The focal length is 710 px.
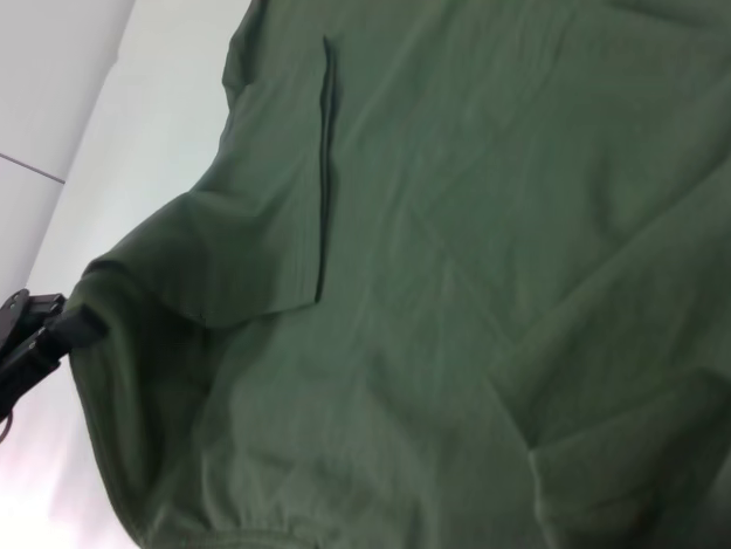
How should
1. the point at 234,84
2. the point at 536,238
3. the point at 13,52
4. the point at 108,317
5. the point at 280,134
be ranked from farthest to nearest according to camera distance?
the point at 13,52
the point at 234,84
the point at 280,134
the point at 108,317
the point at 536,238

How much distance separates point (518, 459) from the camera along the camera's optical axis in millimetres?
238

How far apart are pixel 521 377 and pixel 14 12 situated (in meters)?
0.829

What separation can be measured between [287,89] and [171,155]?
184 millimetres

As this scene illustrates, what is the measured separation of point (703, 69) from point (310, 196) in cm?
21.7

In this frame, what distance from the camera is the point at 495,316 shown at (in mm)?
269

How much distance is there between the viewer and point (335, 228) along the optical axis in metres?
0.374

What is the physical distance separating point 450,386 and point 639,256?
0.086 meters

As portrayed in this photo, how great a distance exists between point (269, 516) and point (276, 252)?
146mm

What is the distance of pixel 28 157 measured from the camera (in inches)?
33.34

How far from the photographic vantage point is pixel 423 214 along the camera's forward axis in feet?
1.061

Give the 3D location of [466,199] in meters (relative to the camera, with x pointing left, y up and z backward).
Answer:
(-0.043, 0.032, -0.306)

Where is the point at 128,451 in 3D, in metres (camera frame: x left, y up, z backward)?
(0.129, -0.096, -0.390)

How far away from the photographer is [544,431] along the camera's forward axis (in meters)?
0.232

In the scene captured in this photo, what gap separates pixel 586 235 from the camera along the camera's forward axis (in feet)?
0.823

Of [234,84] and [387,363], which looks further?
[234,84]

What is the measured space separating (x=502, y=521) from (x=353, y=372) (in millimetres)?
106

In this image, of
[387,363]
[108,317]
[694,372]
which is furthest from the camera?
[108,317]

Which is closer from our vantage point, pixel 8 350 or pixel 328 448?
pixel 328 448

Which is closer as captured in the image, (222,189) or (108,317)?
(108,317)

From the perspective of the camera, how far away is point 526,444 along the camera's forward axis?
0.235 m

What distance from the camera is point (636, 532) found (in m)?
0.201

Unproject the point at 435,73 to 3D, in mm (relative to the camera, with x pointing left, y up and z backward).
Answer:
(-35, 101, -356)
